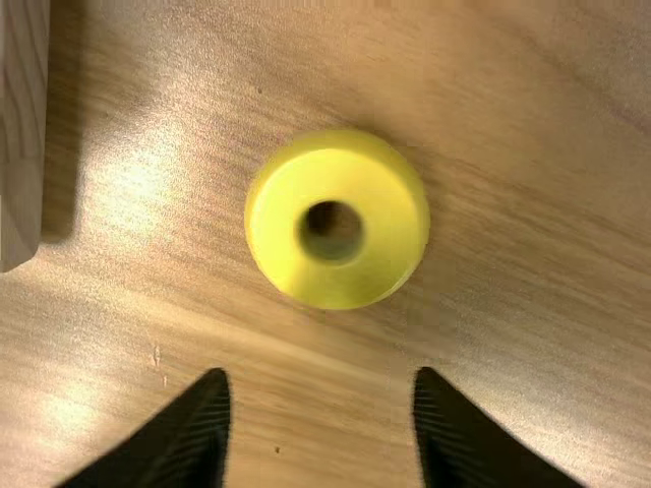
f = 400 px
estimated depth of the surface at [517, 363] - 136 mm.
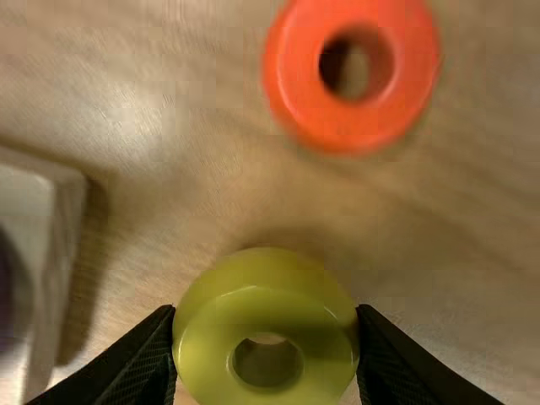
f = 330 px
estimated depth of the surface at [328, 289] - 83 mm.
